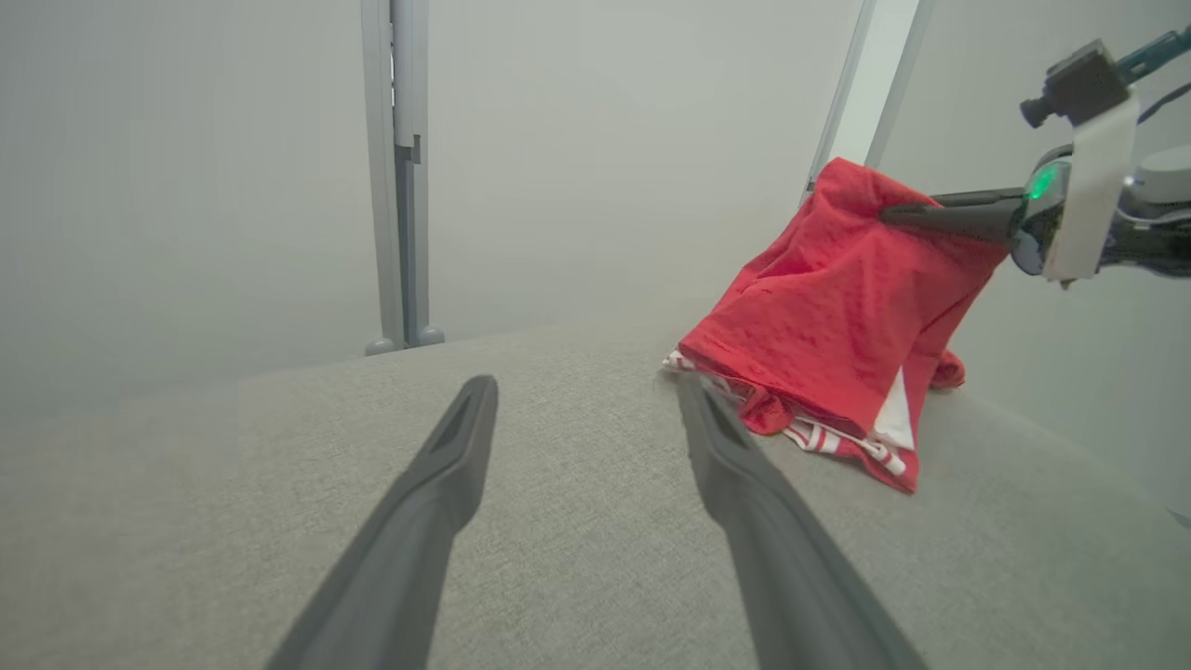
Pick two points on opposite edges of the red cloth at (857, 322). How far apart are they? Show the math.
Actual size ~ 15.4 cm
Opposite edges: (769, 248), (930, 383)
Size in the image = sqrt((930 - 769)**2 + (383 - 248)**2) = 210 px
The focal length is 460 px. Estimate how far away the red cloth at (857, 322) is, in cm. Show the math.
Distance from the camera = focal length * actual size / size in the image = 460 * 15.4 / 210 = 33.7 cm
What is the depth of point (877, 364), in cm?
31.4
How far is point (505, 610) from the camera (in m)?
0.17
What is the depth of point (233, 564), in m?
0.17
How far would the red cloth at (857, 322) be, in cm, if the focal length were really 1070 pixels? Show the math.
Distance from the camera = focal length * actual size / size in the image = 1070 * 15.4 / 210 = 78.5 cm
